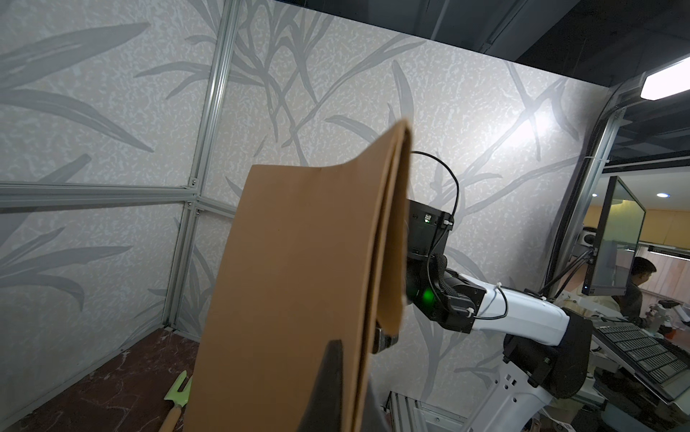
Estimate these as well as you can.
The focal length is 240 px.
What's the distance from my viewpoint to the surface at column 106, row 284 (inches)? 22.1 in
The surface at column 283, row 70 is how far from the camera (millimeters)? 701 mm
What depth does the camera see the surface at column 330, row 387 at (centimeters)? 7.0 cm
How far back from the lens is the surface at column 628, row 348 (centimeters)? 52.1 cm
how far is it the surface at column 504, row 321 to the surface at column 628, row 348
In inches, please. 17.9 in
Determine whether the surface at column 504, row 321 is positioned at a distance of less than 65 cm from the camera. yes
